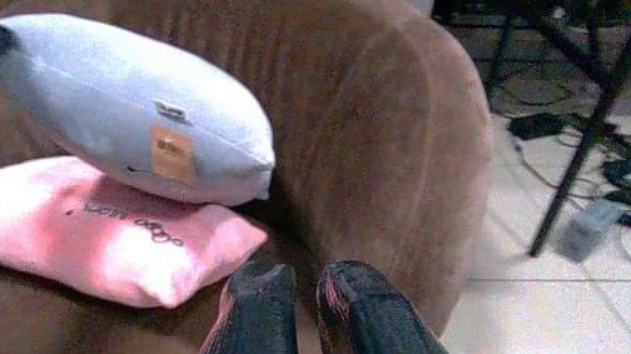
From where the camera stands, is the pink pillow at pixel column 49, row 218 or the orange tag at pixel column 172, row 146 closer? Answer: The orange tag, by the look of it.
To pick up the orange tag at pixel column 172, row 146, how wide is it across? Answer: roughly 4.4 centimetres
